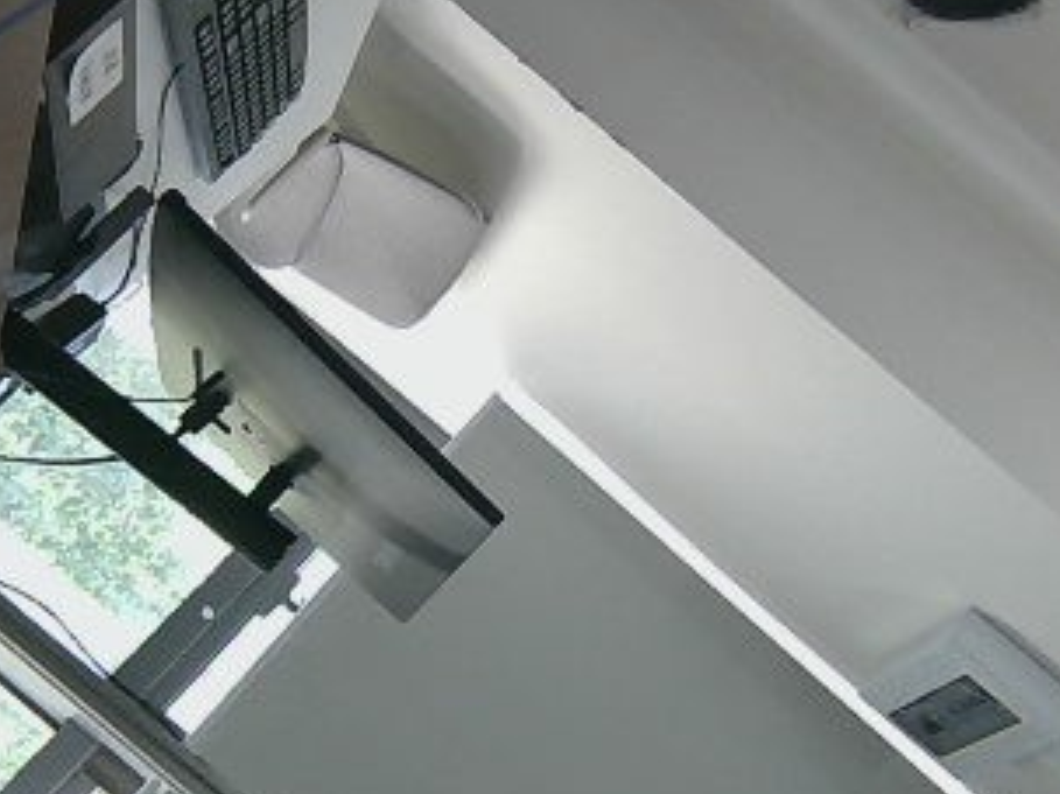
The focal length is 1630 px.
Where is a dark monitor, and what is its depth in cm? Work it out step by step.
Location: (337, 456)
Opposite edges: (152, 278), (452, 567)
Size in pixels = sqrt((452 - 152)**2 + (567 - 278)**2) = 417 px
True size ~ 31.1 cm
Distance = focal length * true size / size in pixels = 1630 * 31.1 / 417 = 121.6 cm
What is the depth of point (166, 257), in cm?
115.6
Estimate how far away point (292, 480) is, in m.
1.327
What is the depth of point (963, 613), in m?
2.658
